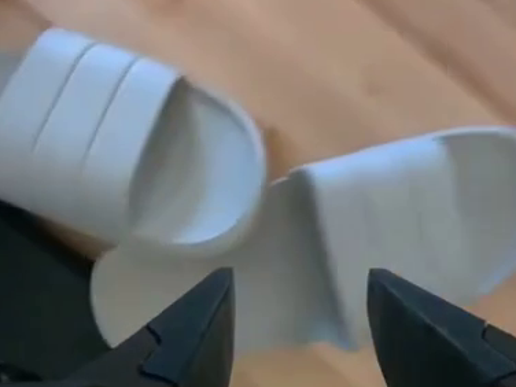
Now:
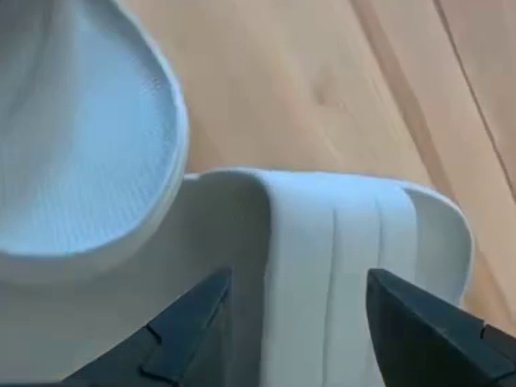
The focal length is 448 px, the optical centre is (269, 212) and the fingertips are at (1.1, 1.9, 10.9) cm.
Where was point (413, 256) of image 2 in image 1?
[451, 199]
